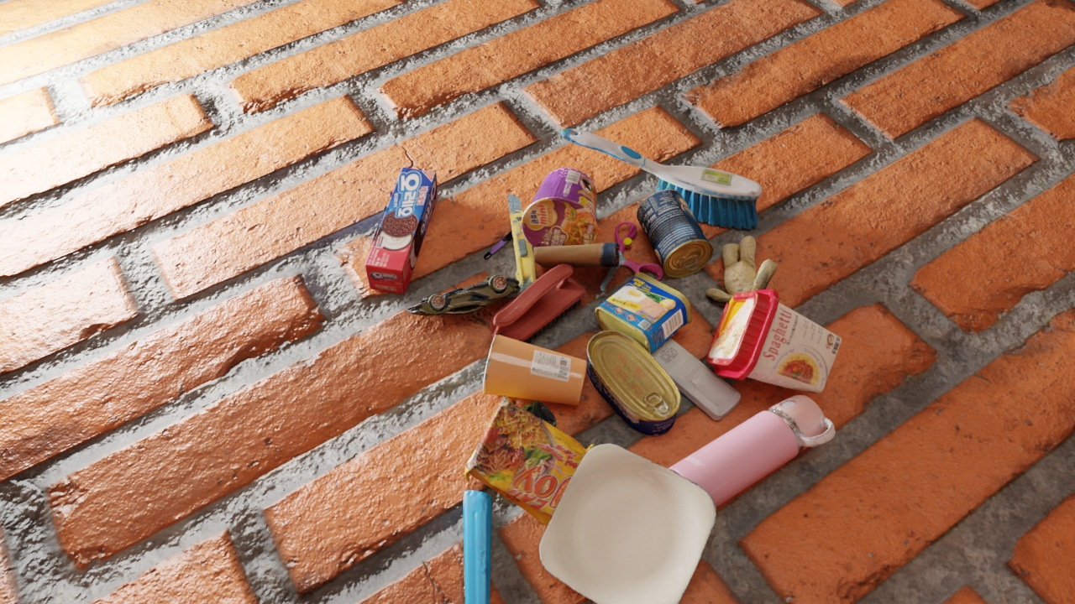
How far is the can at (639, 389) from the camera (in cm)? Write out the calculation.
Opposite edges: (592, 337), (672, 425)
True span ~ 15.2 cm
Span in pixels = sqrt((672 - 592)**2 + (425 - 337)**2) = 119 px
Focal length ~ 770 px
Distance from the camera = focal length * true span / span in pixels = 770 * 15.2 / 119 = 98.4 cm
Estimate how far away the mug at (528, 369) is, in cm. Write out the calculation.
Opposite edges: (486, 364), (583, 384)
True span ~ 12.6 cm
Span in pixels = sqrt((583 - 486)**2 + (384 - 364)**2) = 99 px
Distance from the camera = focal length * true span / span in pixels = 770 * 12.6 / 99 = 98.0 cm
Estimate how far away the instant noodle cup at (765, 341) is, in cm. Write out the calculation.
Opposite edges: (717, 324), (833, 362)
True span ~ 15.2 cm
Span in pixels = sqrt((833 - 717)**2 + (362 - 324)**2) = 122 px
Distance from the camera = focal length * true span / span in pixels = 770 * 15.2 / 122 = 95.9 cm
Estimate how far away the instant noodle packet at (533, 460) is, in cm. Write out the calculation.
Opposite edges: (483, 437), (568, 484)
True span ~ 11.3 cm
Span in pixels = sqrt((568 - 483)**2 + (484 - 437)**2) = 97 px
Distance from the camera = focal length * true span / span in pixels = 770 * 11.3 / 97 = 89.7 cm
